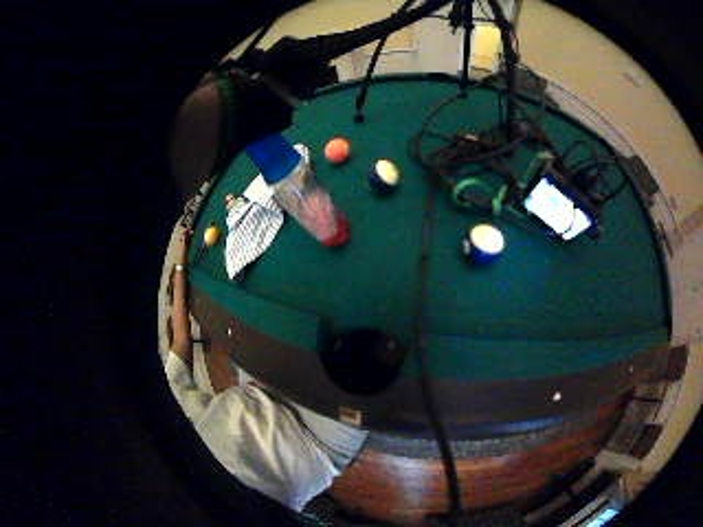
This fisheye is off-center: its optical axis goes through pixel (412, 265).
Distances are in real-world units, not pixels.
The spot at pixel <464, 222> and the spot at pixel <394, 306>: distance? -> Around 18 centimetres.
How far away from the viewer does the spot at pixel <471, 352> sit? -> It's roughly 21 centimetres from the lens.
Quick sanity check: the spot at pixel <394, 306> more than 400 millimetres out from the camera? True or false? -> false
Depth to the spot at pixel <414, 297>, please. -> About 25 centimetres.
